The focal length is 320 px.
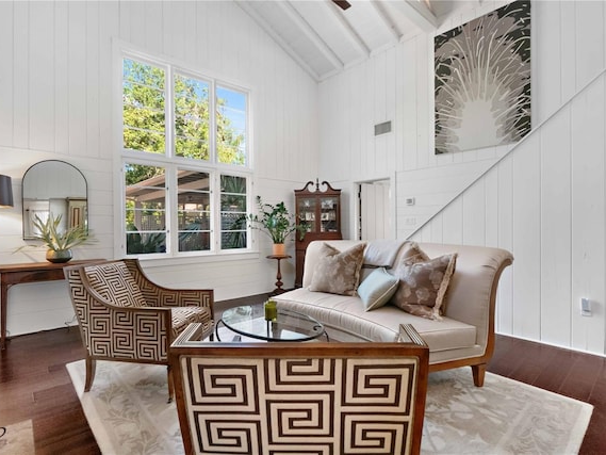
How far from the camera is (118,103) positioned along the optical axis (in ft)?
13.7

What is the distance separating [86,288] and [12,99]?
106 inches

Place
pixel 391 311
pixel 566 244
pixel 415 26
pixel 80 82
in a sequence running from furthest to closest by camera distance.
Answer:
1. pixel 415 26
2. pixel 80 82
3. pixel 566 244
4. pixel 391 311

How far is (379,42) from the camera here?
5.10 metres

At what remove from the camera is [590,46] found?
10.4ft

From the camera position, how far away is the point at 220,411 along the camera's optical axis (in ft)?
3.17

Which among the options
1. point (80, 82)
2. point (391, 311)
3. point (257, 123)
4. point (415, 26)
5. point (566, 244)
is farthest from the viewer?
point (257, 123)

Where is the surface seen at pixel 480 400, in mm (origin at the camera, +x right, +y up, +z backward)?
(1203, -1166, -2154)

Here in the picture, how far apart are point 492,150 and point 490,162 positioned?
0.14 metres

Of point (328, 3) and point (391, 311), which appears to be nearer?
point (391, 311)

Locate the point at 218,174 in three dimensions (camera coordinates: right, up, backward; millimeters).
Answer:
(-1320, 837, -5105)

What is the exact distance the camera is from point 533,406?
6.84 ft

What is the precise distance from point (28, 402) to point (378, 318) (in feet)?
8.15

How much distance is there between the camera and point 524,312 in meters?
3.49

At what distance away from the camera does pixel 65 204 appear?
3.80m

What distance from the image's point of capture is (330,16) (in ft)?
16.4

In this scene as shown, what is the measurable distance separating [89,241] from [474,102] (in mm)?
5044

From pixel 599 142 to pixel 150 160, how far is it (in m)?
5.12

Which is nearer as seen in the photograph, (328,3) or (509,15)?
(509,15)

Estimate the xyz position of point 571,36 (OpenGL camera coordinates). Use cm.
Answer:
(279, 198, -329)

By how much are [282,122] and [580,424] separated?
5405 mm

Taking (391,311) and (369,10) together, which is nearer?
(391,311)

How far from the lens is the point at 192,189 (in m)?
4.88
